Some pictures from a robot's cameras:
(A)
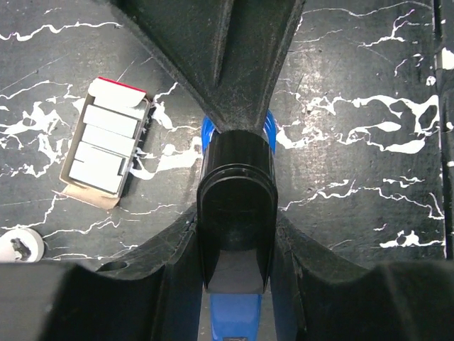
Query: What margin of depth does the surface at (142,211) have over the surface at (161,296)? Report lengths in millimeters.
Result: Approx. 149 mm.
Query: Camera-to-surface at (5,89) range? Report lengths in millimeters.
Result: Approx. 218 mm.
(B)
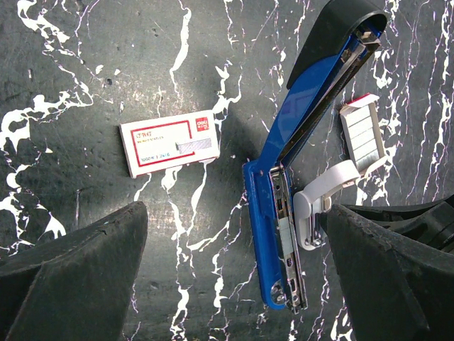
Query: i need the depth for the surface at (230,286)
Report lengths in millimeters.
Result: Approx. 283 mm.
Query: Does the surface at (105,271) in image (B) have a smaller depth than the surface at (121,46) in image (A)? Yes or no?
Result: Yes.
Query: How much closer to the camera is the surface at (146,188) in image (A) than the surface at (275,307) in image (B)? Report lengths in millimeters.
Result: 87 mm.
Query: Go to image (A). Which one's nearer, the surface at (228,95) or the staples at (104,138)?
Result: The surface at (228,95).
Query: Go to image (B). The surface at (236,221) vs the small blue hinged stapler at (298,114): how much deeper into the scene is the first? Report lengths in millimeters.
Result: Approx. 84 mm.
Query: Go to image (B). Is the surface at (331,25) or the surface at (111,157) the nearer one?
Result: The surface at (331,25).
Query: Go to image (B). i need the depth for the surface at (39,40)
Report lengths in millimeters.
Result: Approx. 200 mm.
